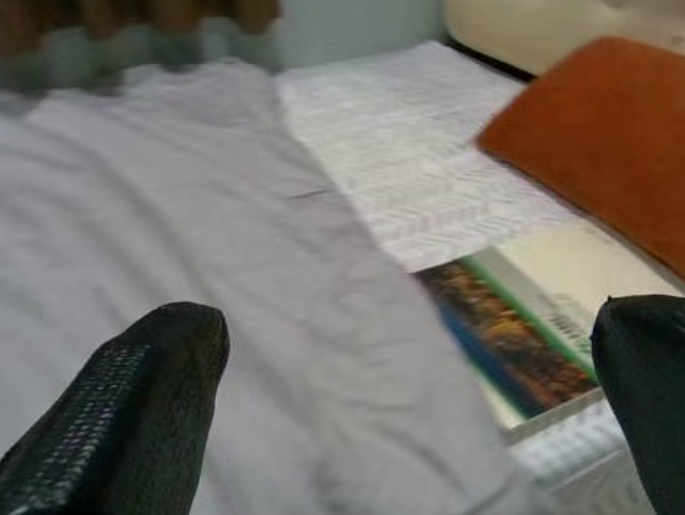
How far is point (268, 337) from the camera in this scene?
49.2 centimetres

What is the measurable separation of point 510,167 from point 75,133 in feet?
2.065

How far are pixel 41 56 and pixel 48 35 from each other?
43mm

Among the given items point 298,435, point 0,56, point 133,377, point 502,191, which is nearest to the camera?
point 133,377

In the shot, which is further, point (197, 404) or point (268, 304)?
point (268, 304)

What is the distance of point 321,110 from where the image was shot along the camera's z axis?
98.2cm

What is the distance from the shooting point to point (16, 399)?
0.458 metres

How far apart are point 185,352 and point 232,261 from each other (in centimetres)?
51.7

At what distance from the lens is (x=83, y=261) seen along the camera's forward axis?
612 mm

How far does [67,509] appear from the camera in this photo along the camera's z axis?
5.7 cm

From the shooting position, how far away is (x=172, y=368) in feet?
0.259

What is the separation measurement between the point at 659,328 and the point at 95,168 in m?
0.818

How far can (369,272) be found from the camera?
0.549m

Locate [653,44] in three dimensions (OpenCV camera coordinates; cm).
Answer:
(42.3, -29.0, 77.8)

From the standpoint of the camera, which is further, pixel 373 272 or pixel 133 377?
pixel 373 272

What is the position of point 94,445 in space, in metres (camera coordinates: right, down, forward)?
(-0.026, 0.020, 0.062)

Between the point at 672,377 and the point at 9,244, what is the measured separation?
0.708 meters

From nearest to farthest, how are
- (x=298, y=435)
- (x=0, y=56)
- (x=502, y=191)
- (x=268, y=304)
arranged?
(x=298, y=435) → (x=268, y=304) → (x=502, y=191) → (x=0, y=56)

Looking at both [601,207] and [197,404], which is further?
[601,207]

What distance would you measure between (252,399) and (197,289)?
16.9 cm

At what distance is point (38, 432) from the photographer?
0.212 ft

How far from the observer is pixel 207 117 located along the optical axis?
2.909ft

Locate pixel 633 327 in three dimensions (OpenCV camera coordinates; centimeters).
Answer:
(4.5, 1.1, 8.7)
